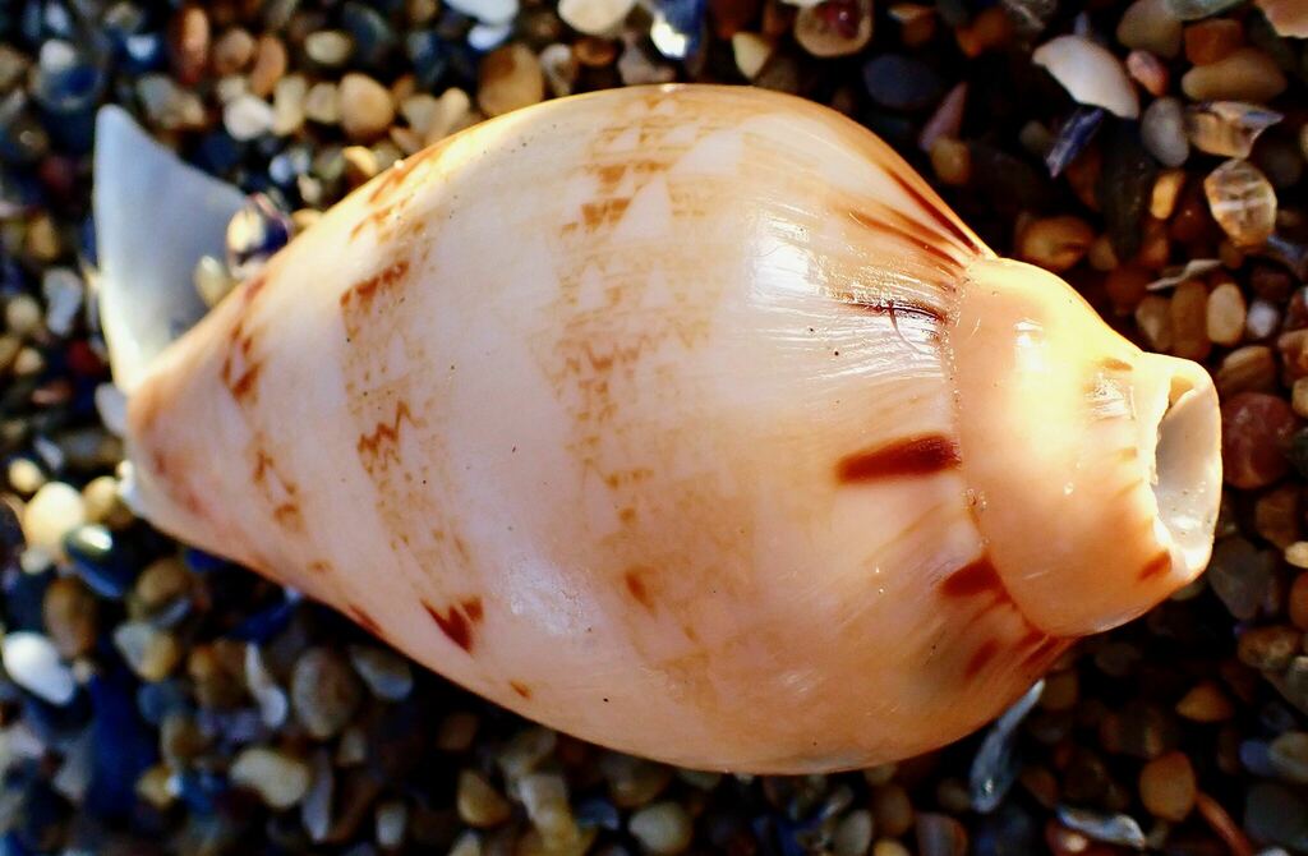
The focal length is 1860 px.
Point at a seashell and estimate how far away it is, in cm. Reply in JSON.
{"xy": [685, 431], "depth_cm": 9.6}
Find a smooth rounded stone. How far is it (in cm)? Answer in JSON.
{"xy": [1237, 78], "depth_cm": 11.5}
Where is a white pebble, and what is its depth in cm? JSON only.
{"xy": [271, 777], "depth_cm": 13.2}
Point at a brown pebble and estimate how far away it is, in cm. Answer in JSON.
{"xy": [1254, 438], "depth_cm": 11.5}
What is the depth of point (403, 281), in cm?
10.4
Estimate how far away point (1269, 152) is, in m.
0.12
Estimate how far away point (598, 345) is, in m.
0.10
